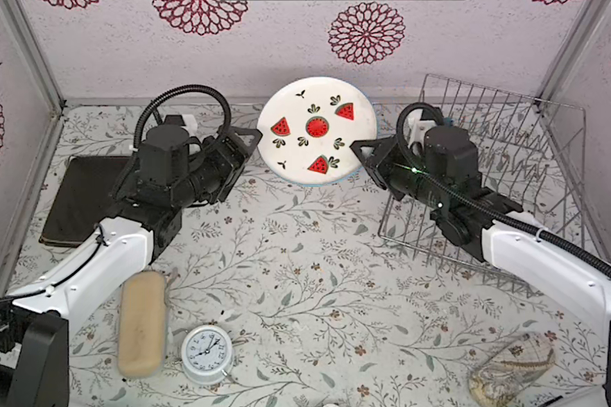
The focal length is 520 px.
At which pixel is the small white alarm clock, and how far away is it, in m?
(207, 353), 0.829 m
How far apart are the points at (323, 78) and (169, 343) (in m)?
0.520
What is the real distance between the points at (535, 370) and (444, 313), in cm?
16.0
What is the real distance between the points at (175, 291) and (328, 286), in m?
0.279
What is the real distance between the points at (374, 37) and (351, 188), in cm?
34.8
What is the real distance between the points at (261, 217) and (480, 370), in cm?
47.2
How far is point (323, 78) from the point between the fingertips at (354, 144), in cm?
12.8
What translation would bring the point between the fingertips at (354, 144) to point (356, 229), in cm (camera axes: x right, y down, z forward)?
3.0, 16.6, 16.9
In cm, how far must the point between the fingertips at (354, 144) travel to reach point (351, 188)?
25.0
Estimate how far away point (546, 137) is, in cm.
121.2
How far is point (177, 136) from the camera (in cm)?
67.7
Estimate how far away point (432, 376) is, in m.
0.848
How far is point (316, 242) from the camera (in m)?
1.004
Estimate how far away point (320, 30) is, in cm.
114.2
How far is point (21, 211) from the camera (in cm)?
109.8
